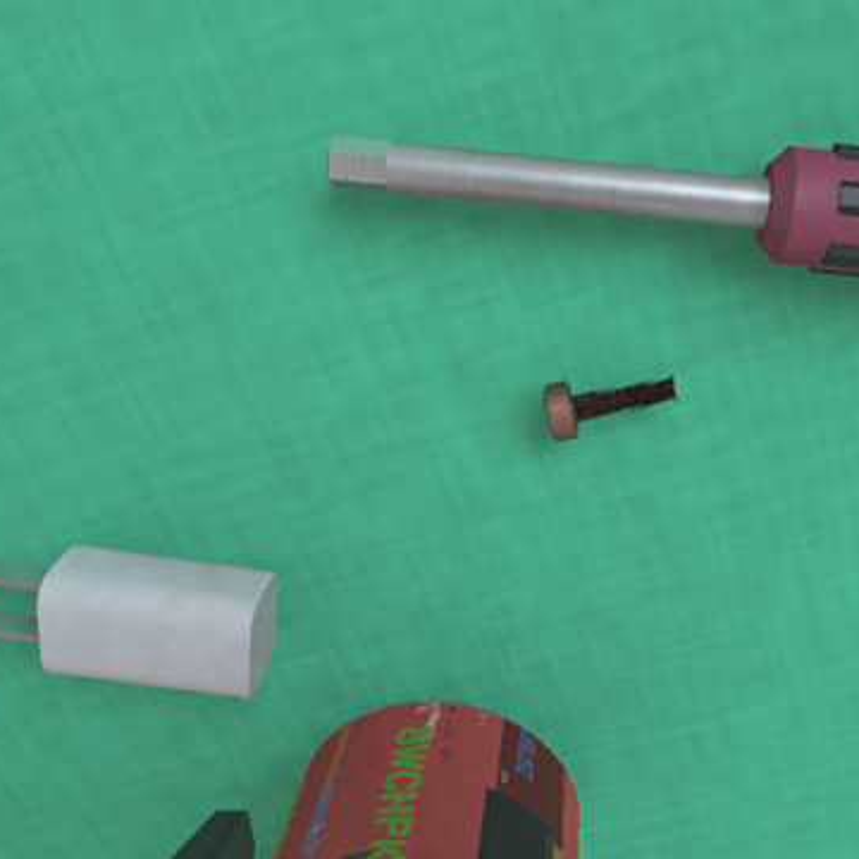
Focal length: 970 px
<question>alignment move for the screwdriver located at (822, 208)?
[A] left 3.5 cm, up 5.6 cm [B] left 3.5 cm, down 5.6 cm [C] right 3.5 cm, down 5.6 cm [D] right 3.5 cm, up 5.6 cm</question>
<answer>D</answer>
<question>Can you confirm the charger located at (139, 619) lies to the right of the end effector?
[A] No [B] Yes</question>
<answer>A</answer>
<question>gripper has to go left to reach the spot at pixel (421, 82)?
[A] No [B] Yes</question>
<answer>B</answer>
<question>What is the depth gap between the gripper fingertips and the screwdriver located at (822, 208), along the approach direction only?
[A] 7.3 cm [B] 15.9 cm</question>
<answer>A</answer>
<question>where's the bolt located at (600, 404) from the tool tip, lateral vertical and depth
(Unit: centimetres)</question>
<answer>left 0.0 cm, up 1.7 cm, forward 8.4 cm</answer>
